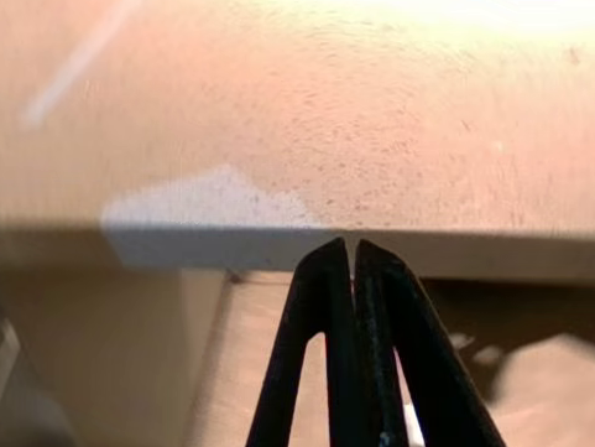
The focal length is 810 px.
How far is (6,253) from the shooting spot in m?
0.552

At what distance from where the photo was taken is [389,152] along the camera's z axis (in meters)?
0.532

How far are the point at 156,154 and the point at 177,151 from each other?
1.5cm

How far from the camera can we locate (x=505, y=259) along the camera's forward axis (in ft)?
1.549

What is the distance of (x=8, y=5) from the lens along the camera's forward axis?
76.7 cm

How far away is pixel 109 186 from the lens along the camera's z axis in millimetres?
547

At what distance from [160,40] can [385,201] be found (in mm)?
284

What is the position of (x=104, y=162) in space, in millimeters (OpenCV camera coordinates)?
(-135, -42, 567)

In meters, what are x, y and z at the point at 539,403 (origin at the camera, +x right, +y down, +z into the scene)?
(0.392, 0.291, 1.287)

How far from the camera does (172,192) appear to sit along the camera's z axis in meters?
0.533

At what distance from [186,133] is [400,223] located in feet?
0.597

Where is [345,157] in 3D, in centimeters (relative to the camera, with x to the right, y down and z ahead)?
(3.1, -4.2, 53.6)

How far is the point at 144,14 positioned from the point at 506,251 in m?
0.406

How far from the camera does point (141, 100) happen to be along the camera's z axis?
62.0 centimetres

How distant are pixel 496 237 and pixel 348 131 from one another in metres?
0.140

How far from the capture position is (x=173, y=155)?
563 mm

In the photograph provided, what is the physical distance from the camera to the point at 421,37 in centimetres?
63.1
